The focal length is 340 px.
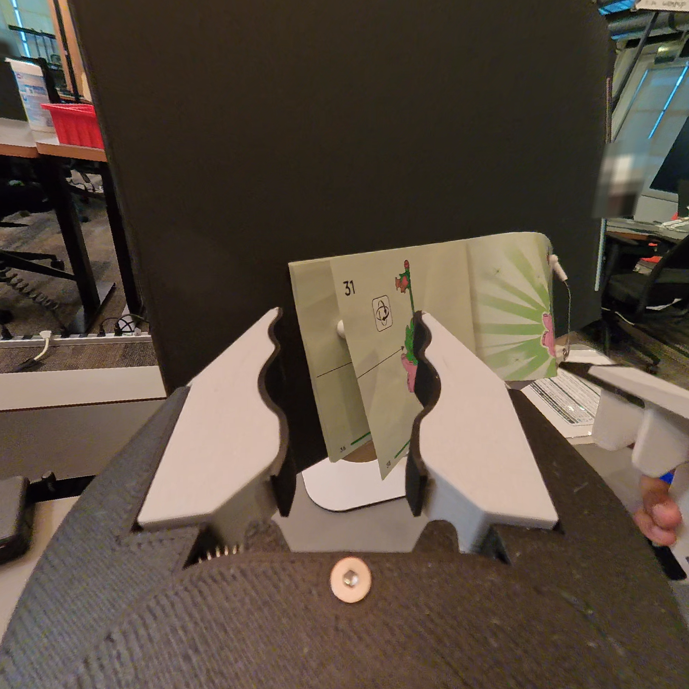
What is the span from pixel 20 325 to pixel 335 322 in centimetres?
203.6

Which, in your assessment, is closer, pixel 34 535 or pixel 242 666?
pixel 242 666

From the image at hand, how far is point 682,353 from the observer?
2337 millimetres

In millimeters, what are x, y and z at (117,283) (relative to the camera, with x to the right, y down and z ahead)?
(-1327, -358, 2066)

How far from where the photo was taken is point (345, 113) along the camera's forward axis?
16.2cm

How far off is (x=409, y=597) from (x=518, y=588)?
0.016m

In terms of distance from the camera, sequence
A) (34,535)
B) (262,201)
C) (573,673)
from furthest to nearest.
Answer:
(34,535), (262,201), (573,673)

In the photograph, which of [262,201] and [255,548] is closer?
[255,548]

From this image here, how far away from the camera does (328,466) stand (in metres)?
0.340

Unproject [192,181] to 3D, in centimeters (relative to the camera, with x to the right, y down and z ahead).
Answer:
(-5.5, -6.0, 12.9)

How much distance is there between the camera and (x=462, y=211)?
220 mm

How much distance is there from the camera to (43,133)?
135.3 centimetres

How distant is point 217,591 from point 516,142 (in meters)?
0.304

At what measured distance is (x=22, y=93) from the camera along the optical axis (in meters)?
1.327

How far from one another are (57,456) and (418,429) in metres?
0.372

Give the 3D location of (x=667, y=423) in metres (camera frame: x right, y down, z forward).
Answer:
(0.207, 0.050, 0.210)

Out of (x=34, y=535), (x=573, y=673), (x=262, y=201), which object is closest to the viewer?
(x=573, y=673)

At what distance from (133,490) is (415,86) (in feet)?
0.718

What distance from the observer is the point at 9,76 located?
157.7 centimetres

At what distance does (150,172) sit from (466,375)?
0.410 feet

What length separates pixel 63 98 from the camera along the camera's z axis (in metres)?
3.570

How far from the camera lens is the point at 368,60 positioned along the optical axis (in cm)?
16.5
